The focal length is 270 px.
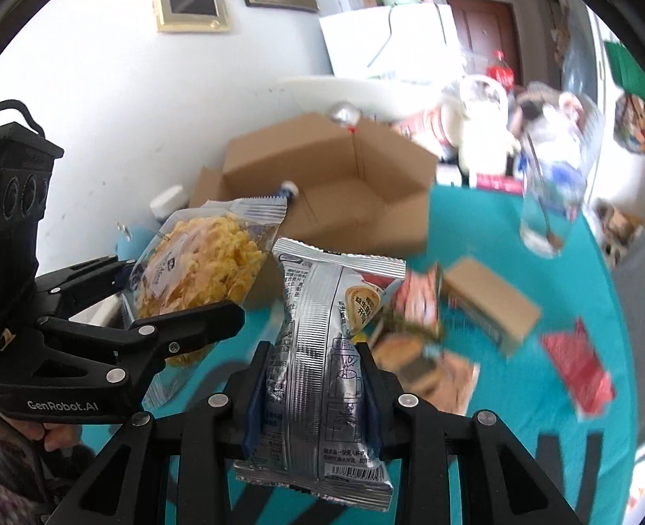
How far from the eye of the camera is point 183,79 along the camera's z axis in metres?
0.441

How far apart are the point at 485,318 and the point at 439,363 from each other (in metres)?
0.061

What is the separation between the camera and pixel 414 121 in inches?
19.37

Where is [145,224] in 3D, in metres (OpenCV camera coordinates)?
(-0.347, -0.081, 0.442)

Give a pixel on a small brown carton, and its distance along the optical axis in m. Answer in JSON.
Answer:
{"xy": [489, 304], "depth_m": 0.198}

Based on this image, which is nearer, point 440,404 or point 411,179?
point 440,404

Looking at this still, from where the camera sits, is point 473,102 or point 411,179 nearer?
point 411,179

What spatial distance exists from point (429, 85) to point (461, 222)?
1.348 feet

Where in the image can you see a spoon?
(553,238)

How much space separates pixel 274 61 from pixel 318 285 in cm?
90.7

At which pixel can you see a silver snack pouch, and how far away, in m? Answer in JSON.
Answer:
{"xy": [319, 365], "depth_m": 0.088}

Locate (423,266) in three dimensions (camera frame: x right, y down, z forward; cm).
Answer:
(11.8, 0.3, 29.7)

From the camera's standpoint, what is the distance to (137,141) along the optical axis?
1.282 feet

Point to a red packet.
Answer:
[579,368]

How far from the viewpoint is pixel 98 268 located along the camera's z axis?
0.447 feet

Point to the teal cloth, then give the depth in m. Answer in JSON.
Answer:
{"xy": [516, 389], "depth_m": 0.166}

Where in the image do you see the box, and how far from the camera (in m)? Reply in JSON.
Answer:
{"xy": [340, 190], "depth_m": 0.450}

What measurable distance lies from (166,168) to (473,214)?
1.873ft

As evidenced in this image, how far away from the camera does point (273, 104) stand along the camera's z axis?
2.420ft

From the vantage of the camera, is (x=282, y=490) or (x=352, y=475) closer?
(x=352, y=475)

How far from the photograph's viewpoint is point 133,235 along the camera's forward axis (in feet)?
1.077

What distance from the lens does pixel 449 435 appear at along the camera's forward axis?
2.37 inches

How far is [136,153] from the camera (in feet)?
1.298
